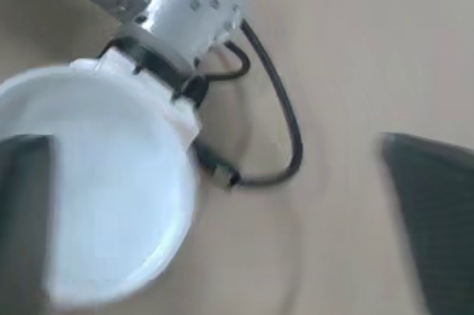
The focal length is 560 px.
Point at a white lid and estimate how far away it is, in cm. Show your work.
Position in the image: (127, 183)
Edges: (24, 73), (151, 278)
Size in the image = sqrt((151 - 24)**2 + (278 - 73)**2) = 241 px
Actual size ~ 7.2 cm
Distance from the camera = focal length * actual size / size in the image = 560 * 7.2 / 241 = 16.7 cm
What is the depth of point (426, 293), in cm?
8.6
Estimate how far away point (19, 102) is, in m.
0.17
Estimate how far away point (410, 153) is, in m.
0.10
